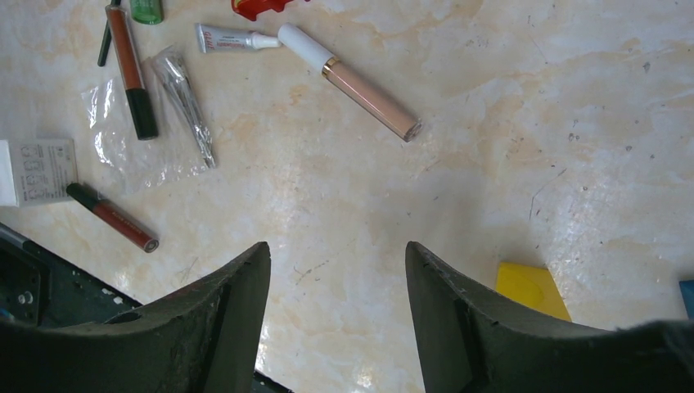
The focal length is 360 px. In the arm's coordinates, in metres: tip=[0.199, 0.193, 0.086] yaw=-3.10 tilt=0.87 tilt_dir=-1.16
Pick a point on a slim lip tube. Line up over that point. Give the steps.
Slim lip tube: at (384, 108)
Where the gripper would land: (387, 224)
Offset right in the picture ≈ 0.002 m
Offset up in the picture ≈ 0.067 m
Picture right, in the arm's axes = (cos(yaw), sin(yaw)) = (cos(-3.10), sin(-3.10)) = (-0.999, -0.042)
Picture up, in the arm's axes = (-sin(yaw), cos(yaw)) = (0.042, -0.999)
Move = offset right * picture right + offset up * picture up = 0.002 * (-0.999, -0.042) + 0.067 * (0.042, -0.999) = (0.001, -0.067) m
Target = tip + move = (0.199, 0.193) + (0.001, -0.067) = (0.200, 0.126) m
Distance to move = sqrt(0.001^2 + (-0.067)^2) = 0.067 m
Lined up to begin with (within 0.02 m)? 0.067 >= 0.02, so no
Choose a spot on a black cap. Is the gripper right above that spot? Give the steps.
Black cap: at (138, 97)
Where the gripper would land: (387, 224)
Offset right in the picture ≈ -0.195 m
Offset up in the picture ≈ 0.088 m
Picture right, in the arm's axes = (cos(yaw), sin(yaw)) = (cos(-3.10), sin(-3.10)) = (-0.999, -0.042)
Picture up, in the arm's axes = (-sin(yaw), cos(yaw)) = (0.042, -0.999)
Move = offset right * picture right + offset up * picture up = -0.195 * (-0.999, -0.042) + 0.088 * (0.042, -0.999) = (0.199, -0.080) m
Target = tip + move = (0.199, 0.193) + (0.199, -0.080) = (0.398, 0.113) m
Distance to move = sqrt(0.199^2 + (-0.080)^2) = 0.214 m
Lined up (within 0.02 m)? 0.214 >= 0.02, so no
